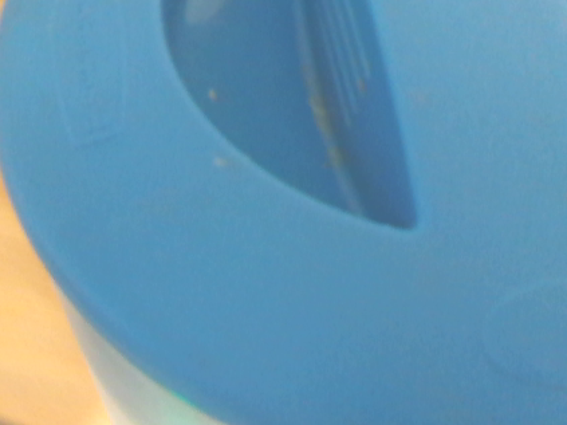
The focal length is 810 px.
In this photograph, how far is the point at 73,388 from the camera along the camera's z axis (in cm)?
38.0

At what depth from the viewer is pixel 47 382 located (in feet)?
1.241

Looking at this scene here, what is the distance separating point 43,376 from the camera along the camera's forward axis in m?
0.378

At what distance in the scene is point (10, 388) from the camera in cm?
37.6

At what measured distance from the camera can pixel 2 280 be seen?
1.250 ft

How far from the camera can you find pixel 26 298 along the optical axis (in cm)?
38.2

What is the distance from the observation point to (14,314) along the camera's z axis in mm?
380

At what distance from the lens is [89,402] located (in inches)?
14.94

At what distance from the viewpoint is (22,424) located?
0.374m
